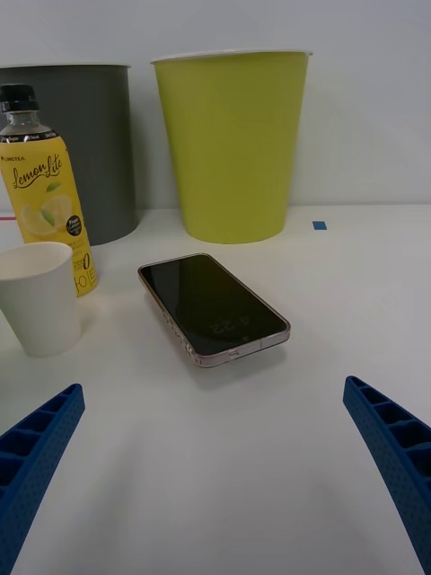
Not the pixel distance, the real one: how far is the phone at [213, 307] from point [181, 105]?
Approximately 26.7 cm.
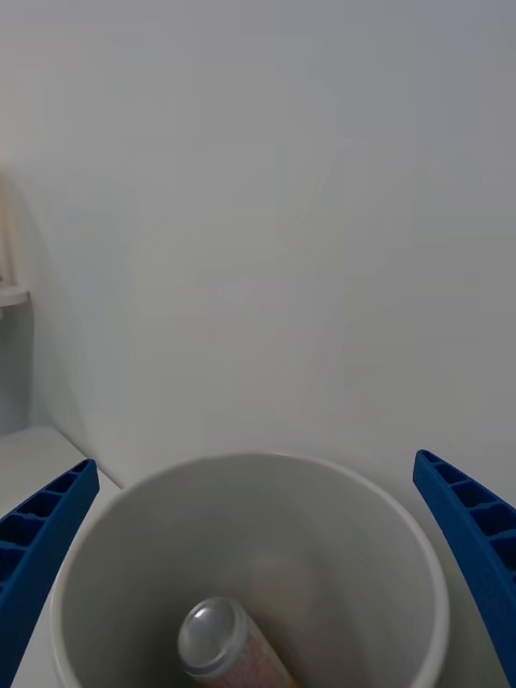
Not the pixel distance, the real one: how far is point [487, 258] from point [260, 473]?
Approximately 22.7 cm.
